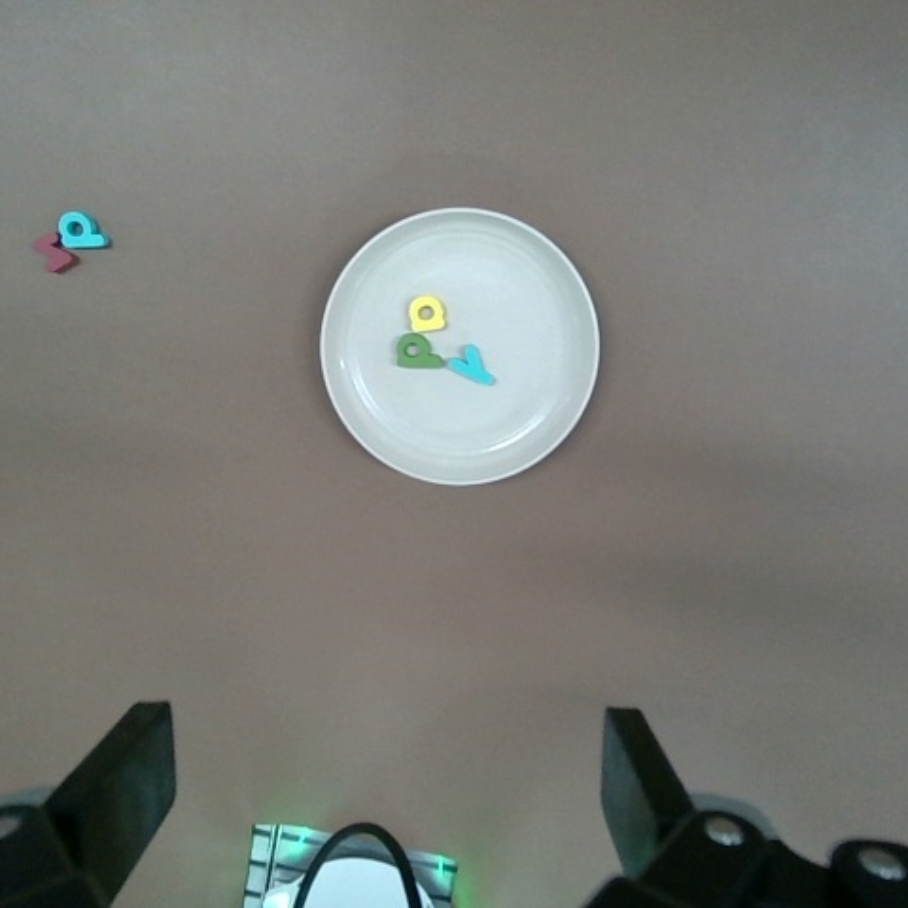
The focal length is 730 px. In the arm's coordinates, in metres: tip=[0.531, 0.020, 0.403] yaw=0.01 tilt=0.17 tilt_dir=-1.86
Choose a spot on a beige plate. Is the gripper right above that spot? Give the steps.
Beige plate: pixel (536, 419)
Spot straight below the gripper: (450, 389)
Gap right in the picture ≈ 0.064 m
Gap up in the picture ≈ -0.023 m
Picture right, in the arm's axes = (cos(yaw), sin(yaw)) = (cos(0.01), sin(0.01)) = (1.000, 0.010)
Picture up, in the arm's axes = (-sin(yaw), cos(yaw)) = (-0.010, 1.000)
Move = gap right * picture right + gap up * picture up = 0.064 * (1.000, 0.010) + (-0.023) * (-0.010, 1.000) = (0.064, -0.022) m
Goal = tip + move = (0.531, 0.020) + (0.064, -0.022) = (0.595, -0.002) m
Distance to move = sqrt(0.064^2 + (-0.022)^2) = 0.068 m
Lined up (within 0.02 m)? 0.068 >= 0.02, so no
